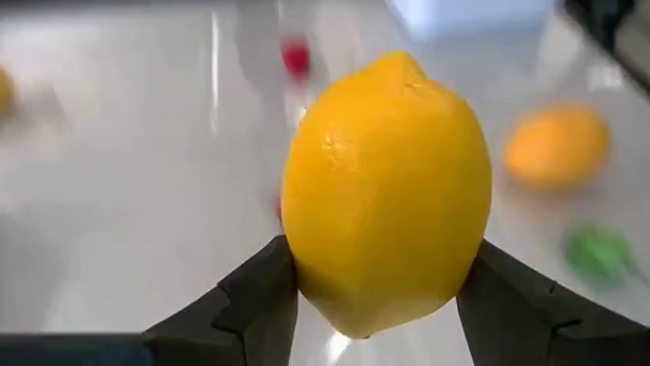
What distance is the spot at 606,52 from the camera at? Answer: ~40.9 centimeters
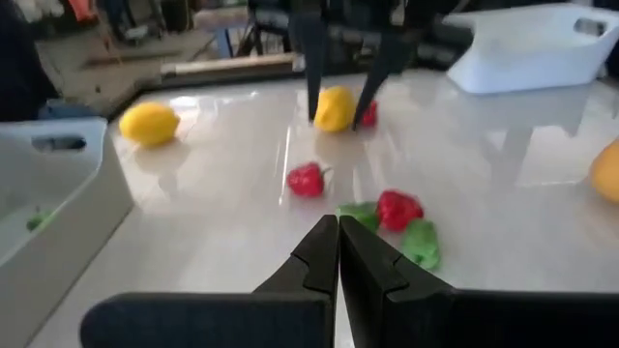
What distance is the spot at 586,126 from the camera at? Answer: ~34.6 centimeters
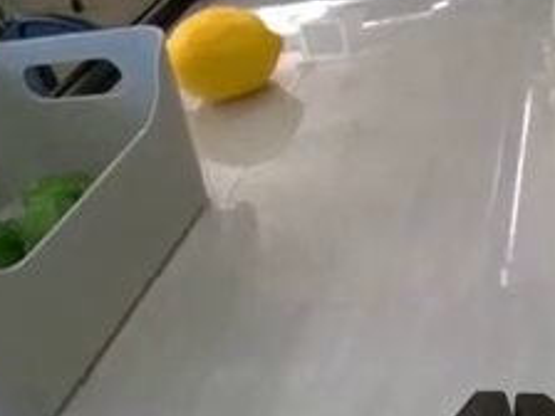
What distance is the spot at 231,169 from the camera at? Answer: ~43.6 centimeters
